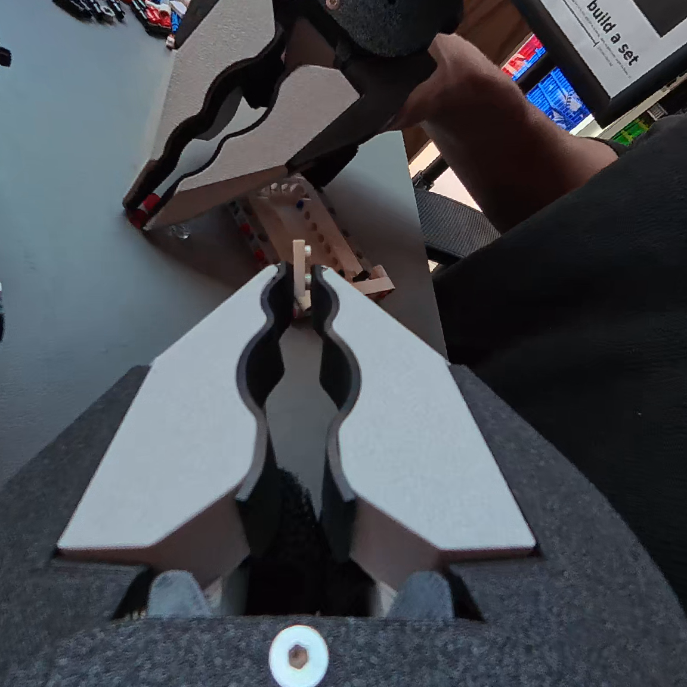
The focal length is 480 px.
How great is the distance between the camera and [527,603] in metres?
0.062

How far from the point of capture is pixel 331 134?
7.40 inches

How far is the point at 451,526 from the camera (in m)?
0.070

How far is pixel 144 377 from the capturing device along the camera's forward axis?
9.1cm

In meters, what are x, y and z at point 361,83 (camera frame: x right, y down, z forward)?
(0.006, -0.104, 0.187)

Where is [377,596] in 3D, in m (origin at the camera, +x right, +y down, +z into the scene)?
(0.011, 0.088, 0.174)

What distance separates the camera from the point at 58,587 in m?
0.058

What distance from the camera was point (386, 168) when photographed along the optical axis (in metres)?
0.378

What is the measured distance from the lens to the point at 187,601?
0.188ft

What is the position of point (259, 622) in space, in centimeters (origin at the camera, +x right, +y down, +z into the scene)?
(-1.0, 3.0, 5.4)

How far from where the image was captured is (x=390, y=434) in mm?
83

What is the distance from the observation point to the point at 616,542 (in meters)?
0.070
